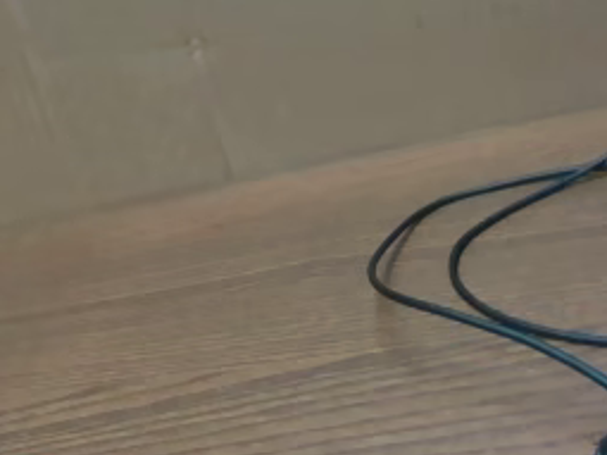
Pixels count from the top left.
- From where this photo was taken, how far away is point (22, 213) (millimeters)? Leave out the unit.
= 706
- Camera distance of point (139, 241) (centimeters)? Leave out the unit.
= 61.4
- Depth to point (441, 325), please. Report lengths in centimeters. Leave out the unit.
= 42.5
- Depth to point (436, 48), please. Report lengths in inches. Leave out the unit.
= 23.4
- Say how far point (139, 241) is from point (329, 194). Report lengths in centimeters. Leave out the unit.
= 15.7
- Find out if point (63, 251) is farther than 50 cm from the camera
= yes
